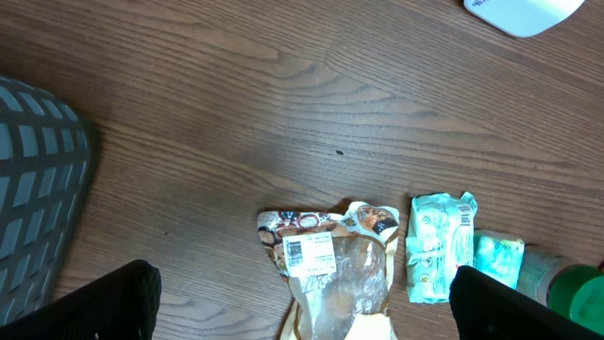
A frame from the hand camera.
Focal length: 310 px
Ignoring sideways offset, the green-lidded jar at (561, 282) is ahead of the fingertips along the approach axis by 15.3cm.
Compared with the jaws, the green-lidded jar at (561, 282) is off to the right.
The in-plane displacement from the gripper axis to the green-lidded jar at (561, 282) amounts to 25.7cm right and 16.1cm down.
